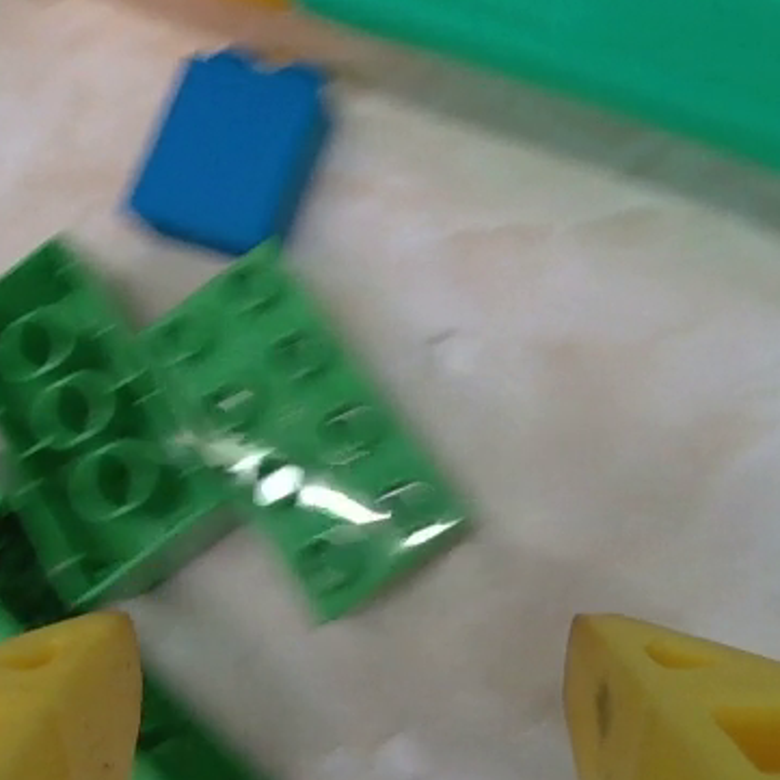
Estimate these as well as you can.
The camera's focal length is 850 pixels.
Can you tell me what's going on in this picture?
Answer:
Two yellow gripper fingers hover over a pale, mottled surface scattered with green toy building bricks and a blue one, with a larger green object in the top right corner.
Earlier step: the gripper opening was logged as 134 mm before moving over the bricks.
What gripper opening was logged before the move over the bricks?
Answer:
134 mm
I want to know how far the object at (673, 5) is from the lone blue brick at (227, 150).
Answer:
8.6 centimeters
Set the gripper width for the lone blue brick at (227, 150): how wide is it?
Answer:
3.3 centimeters
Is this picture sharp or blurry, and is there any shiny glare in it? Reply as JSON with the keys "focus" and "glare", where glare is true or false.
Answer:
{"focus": "blurry", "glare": true}
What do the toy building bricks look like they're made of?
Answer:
Glossy plastic
